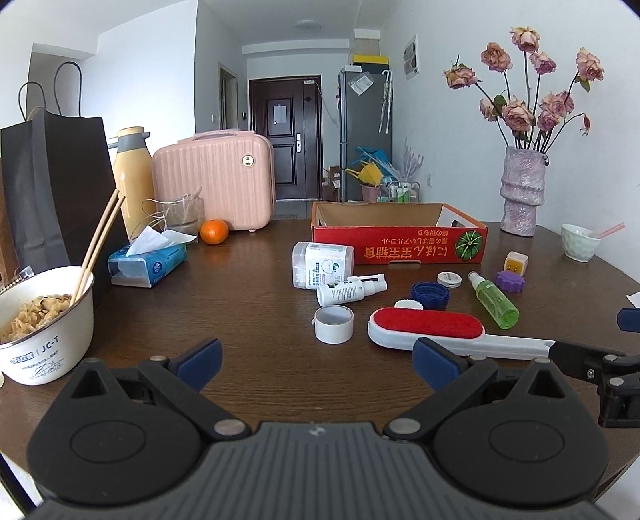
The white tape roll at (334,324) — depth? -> Roughly 34.8 cm.
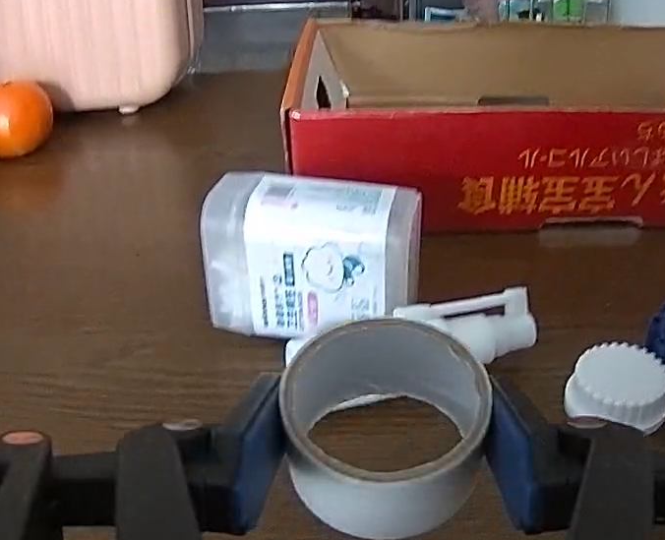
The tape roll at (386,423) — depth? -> Roughly 26.8 cm.
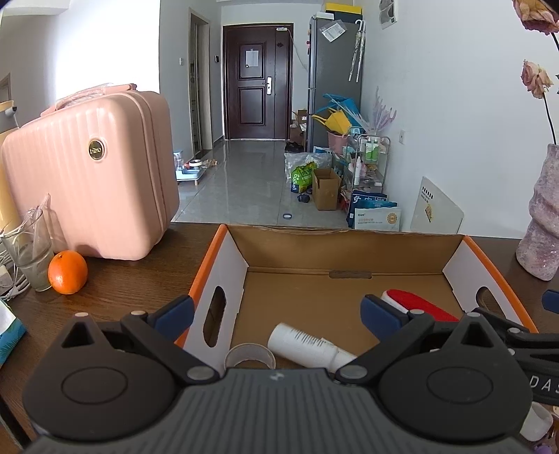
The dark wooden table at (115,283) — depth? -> Roughly 30.7 cm.
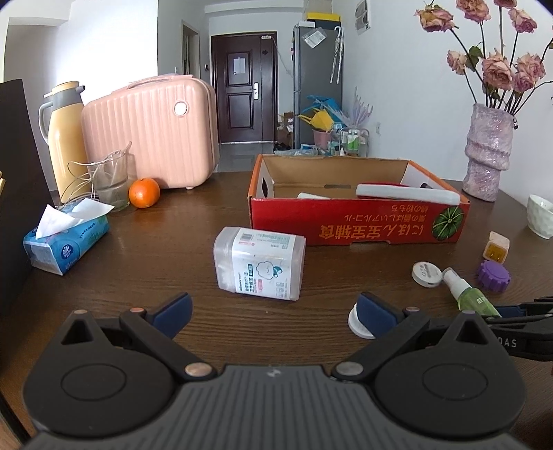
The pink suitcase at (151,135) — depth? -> Roughly 45.4 cm.
